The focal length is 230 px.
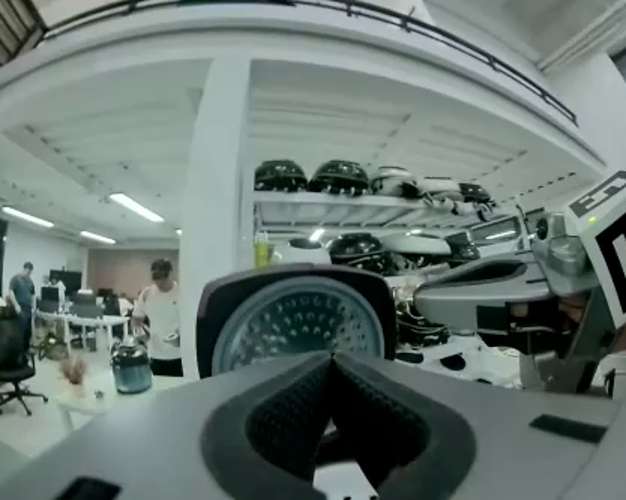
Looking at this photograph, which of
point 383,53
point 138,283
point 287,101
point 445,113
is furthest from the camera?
point 138,283

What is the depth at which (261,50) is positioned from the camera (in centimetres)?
101.8

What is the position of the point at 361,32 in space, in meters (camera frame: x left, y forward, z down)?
(-0.282, 1.052, -1.362)

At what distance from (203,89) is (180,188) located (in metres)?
2.34

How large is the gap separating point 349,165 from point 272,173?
38.9 cm

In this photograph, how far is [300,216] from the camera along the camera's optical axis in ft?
4.77

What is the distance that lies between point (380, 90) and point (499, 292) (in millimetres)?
1588

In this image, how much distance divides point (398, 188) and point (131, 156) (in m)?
2.88

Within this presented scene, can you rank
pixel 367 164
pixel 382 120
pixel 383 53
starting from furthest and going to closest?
pixel 367 164 > pixel 382 120 > pixel 383 53

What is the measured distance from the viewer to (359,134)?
2.14m

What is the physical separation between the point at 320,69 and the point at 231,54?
51.3 cm

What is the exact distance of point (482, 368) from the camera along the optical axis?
130.1cm

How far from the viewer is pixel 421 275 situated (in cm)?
109.9

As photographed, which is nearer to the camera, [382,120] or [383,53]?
[383,53]

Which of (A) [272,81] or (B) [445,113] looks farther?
(B) [445,113]

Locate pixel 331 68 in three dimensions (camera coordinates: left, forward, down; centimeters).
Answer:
(-9.3, 109.4, -105.8)

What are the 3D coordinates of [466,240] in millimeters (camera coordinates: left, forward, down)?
(-992, 1290, -52)

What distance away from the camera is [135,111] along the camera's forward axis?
151.0 centimetres

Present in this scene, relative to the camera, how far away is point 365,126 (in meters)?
2.01

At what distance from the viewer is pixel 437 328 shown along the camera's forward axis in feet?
3.75

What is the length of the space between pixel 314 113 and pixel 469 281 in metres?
2.09

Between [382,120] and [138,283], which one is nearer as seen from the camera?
[382,120]

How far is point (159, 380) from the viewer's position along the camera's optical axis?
1336 mm
